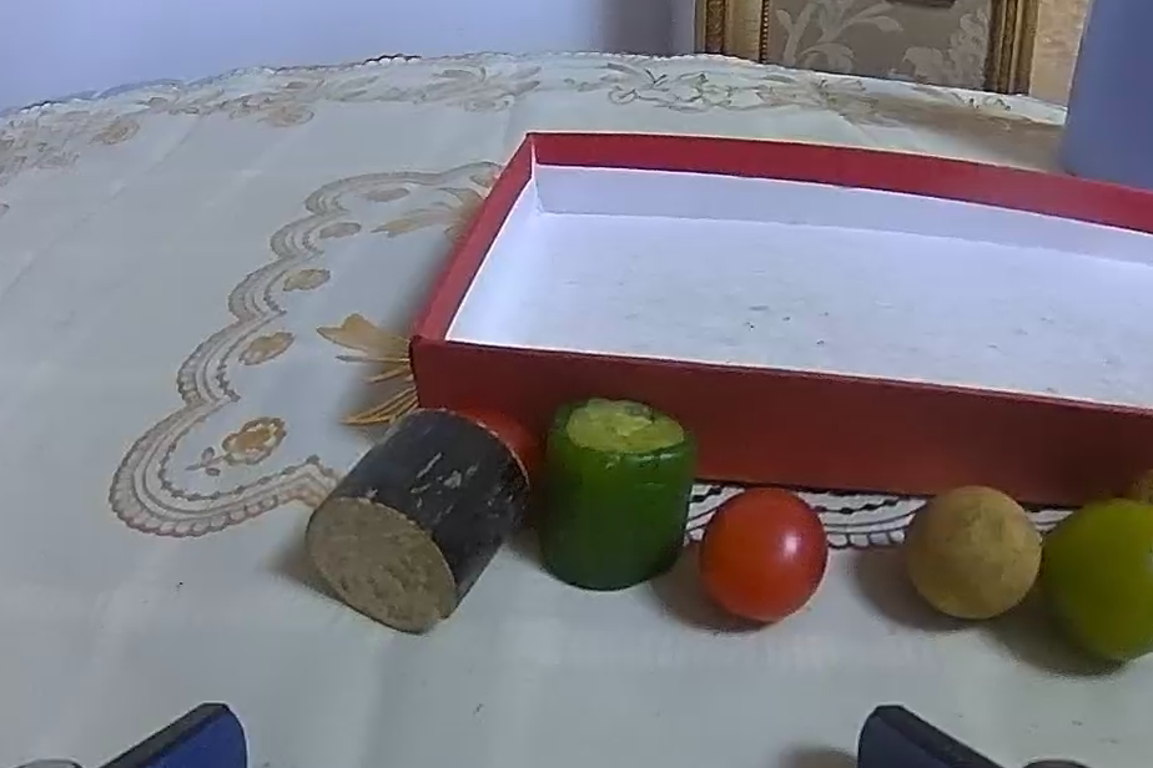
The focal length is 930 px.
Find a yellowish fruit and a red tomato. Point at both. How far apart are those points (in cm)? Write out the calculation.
Yellowish fruit: at (970, 545), depth ≈ 17.5 cm
Red tomato: at (763, 556), depth ≈ 17.8 cm
Offset in the image plane ≈ 4.4 cm
Depth offset = 17.8 - 17.5 = 0.3 cm
Straight-line distance = √(offset in the image plane² + depth offset²) = √(4.4² + 0.3²) = 4.4 cm
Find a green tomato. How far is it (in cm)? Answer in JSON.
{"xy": [1116, 561], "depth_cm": 16.3}
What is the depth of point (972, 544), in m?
0.175
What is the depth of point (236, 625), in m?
0.184
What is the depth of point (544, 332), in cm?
28.7
